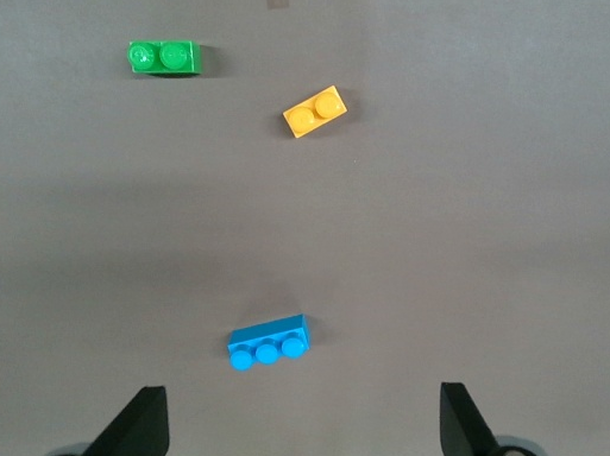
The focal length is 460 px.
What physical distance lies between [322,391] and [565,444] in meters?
0.372

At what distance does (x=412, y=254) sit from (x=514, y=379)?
24.1 cm

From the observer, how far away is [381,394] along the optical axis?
0.629 metres

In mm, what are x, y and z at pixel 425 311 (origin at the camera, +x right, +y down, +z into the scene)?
(157, 109, 594)

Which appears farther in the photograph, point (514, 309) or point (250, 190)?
point (514, 309)

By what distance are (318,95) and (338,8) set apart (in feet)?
0.339

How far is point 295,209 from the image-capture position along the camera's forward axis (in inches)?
21.93

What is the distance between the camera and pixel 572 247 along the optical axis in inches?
22.39

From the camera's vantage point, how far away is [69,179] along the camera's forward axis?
0.548 meters

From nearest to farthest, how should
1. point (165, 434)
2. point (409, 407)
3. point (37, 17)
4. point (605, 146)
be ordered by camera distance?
point (165, 434) → point (37, 17) → point (605, 146) → point (409, 407)

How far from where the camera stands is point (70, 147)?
1.764 feet

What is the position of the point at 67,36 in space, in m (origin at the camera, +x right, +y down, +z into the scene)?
(-0.255, -0.206, 0.505)

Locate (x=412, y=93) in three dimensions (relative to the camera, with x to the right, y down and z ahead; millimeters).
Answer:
(123, -155, 518)

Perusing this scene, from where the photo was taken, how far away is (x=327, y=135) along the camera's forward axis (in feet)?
1.746

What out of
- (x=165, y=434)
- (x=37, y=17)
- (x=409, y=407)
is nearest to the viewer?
(x=165, y=434)

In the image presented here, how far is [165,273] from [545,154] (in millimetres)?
485

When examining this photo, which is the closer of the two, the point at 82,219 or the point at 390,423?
the point at 82,219

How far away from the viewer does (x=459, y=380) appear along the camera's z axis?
0.623 m

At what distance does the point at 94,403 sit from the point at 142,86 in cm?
41.8

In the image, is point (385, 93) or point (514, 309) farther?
point (514, 309)

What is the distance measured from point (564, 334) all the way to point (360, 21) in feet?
1.586

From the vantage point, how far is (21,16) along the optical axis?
500 mm

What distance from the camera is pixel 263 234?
56.6 cm
